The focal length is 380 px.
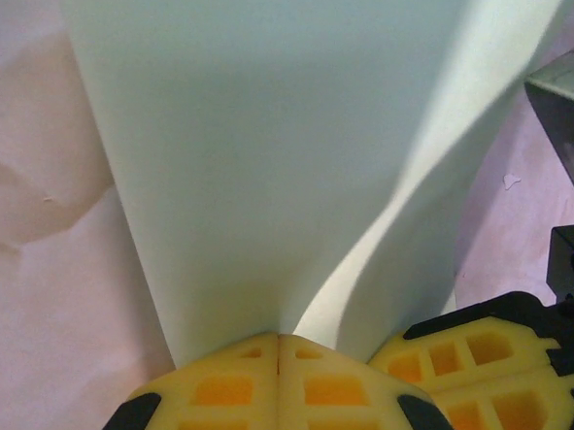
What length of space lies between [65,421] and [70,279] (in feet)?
0.089

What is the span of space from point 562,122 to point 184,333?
0.296 feet

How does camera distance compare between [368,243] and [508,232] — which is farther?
[508,232]

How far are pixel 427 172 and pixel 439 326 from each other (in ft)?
0.154

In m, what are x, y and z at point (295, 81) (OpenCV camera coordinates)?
(0.002, -0.028, 0.081)

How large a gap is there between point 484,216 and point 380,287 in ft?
0.206

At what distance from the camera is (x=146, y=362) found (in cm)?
7.5

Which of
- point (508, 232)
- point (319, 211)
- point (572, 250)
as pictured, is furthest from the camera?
point (508, 232)

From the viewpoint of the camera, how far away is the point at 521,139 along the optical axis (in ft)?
0.513

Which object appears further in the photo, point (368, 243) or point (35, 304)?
point (368, 243)

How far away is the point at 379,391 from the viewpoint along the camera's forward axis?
6.6 centimetres

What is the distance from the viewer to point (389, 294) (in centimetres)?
12.0

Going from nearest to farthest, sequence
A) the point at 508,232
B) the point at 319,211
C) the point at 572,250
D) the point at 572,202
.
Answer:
the point at 319,211, the point at 572,250, the point at 508,232, the point at 572,202

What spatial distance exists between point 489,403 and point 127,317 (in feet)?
0.268

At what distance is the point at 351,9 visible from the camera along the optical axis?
0.282 feet

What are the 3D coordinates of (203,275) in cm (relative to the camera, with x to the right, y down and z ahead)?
(-1.7, 1.2, 7.8)

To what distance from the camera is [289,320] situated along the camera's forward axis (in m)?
0.097

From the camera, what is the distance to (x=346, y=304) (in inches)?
4.27

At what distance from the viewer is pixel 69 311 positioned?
6.4 centimetres

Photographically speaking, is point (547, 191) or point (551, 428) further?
point (547, 191)

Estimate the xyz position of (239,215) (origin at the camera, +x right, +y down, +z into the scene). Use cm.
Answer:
(-1.0, 0.0, 8.0)

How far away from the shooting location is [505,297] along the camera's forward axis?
11.2cm

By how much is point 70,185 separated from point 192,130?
0.89 inches
